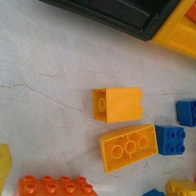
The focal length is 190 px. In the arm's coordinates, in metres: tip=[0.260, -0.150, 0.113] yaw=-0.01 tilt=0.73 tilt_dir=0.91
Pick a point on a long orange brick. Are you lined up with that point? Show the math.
Long orange brick: at (55, 187)
Where the gripper would land if it went straight down: (55, 129)
Error right in the image ≈ -0.006 m
Error up in the image ≈ -0.043 m
Image right, in the arm's axes = (cos(yaw), sin(yaw)) = (cos(-0.01), sin(-0.01)) = (1.000, -0.010)
Image up, in the arm's axes = (-sin(yaw), cos(yaw)) = (0.010, 1.000)
Move = error right · image right + error up · image up = -0.006 · (1.000, -0.010) + (-0.043) · (0.010, 1.000) = (-0.006, -0.043) m
New position = tip + move = (0.260, -0.150) + (-0.006, -0.043) = (0.254, -0.193) m
Distance to move = √((-0.006)² + (-0.043)²) = 0.043 m
Lined up (within 0.02 m)? 0.043 ≥ 0.02, so no
